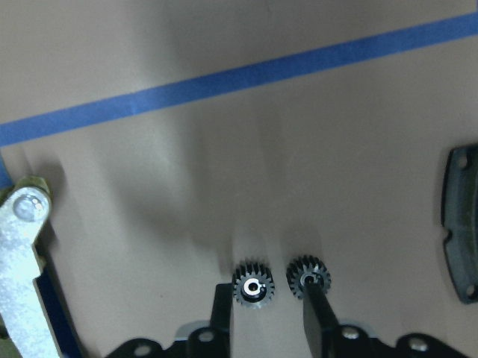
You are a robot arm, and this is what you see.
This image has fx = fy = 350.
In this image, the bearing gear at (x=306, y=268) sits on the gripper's right.
